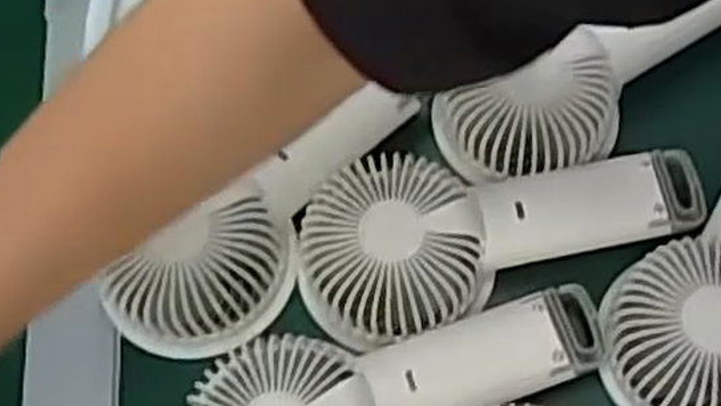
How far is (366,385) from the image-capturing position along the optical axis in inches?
15.71

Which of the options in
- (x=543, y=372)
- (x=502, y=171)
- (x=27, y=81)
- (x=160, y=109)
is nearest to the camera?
(x=160, y=109)

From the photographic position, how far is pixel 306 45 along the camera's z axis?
33.0 cm

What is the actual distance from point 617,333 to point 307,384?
13.3cm

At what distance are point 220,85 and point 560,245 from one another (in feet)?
0.574

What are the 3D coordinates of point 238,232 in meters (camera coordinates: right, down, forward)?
(-0.053, 0.013, 0.438)

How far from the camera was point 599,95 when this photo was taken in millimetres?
433

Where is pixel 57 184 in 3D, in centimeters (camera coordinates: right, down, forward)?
(-10.0, -0.6, 34.1)

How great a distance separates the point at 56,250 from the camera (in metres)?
0.351

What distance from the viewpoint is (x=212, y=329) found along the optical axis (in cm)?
44.2

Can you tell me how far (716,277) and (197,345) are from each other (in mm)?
230

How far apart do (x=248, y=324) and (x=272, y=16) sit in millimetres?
168

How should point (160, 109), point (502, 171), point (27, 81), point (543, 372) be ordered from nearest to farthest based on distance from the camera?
point (160, 109)
point (543, 372)
point (502, 171)
point (27, 81)

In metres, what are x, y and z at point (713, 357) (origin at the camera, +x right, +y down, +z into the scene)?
(0.145, 0.064, 0.382)

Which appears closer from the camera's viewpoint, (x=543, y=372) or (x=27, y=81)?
(x=543, y=372)

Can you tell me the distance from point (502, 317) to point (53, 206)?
0.601 feet

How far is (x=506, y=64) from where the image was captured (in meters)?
0.363

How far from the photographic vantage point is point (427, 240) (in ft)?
1.359

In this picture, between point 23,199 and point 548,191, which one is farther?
point 548,191

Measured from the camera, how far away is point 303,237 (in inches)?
16.97

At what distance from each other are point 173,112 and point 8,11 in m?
0.556

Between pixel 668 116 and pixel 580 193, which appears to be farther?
pixel 668 116

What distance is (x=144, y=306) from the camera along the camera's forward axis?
1.408ft
